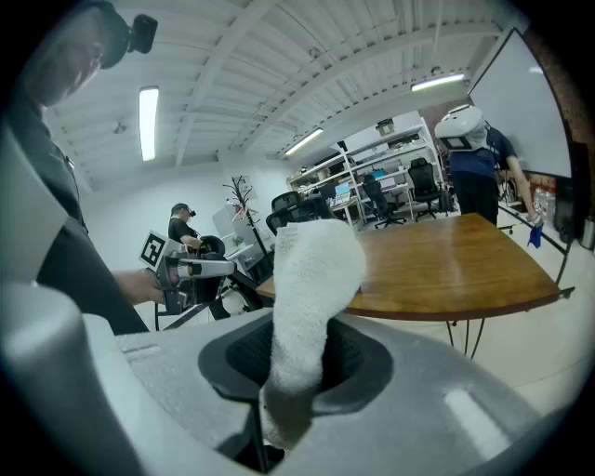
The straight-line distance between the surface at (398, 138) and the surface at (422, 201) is 161 centimetres.
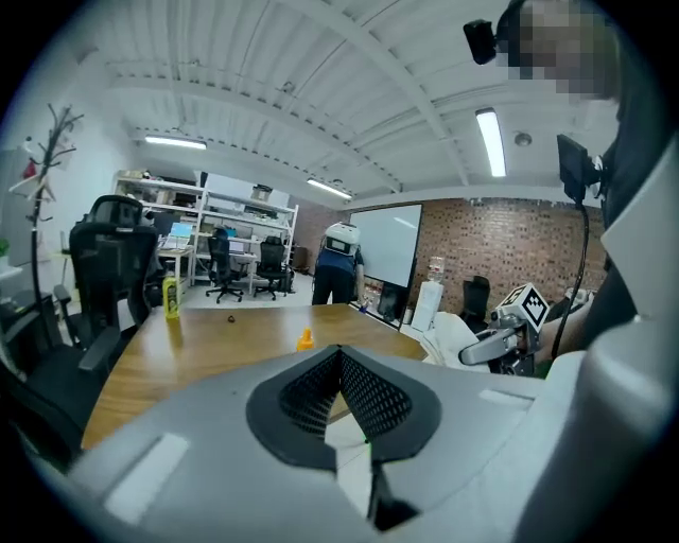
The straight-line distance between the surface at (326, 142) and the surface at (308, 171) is 156 centimetres.
